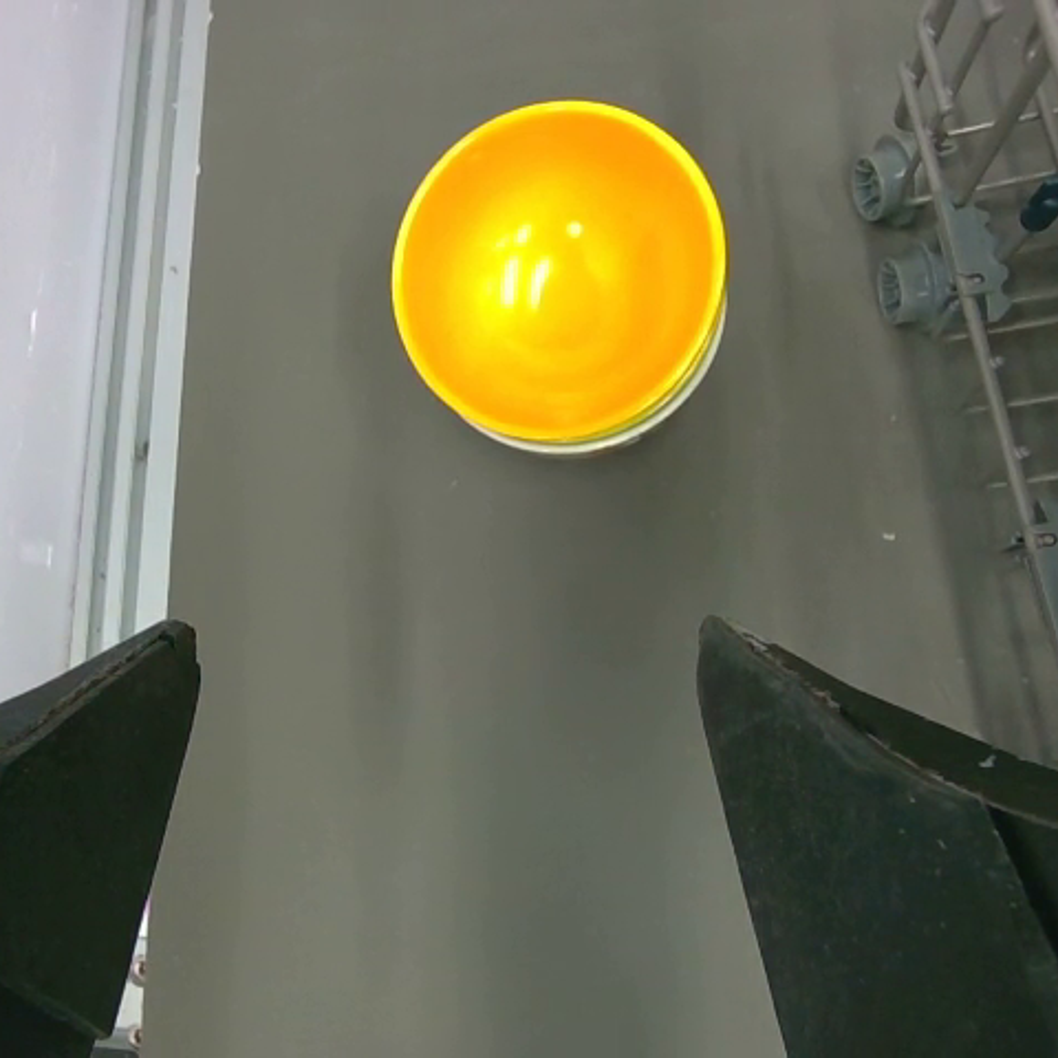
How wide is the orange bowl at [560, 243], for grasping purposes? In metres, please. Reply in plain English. In reality, the orange bowl at [560, 243] is 0.109 m wide.
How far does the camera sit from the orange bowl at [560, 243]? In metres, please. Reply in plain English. The orange bowl at [560, 243] lies at roughly 0.311 m from the camera.
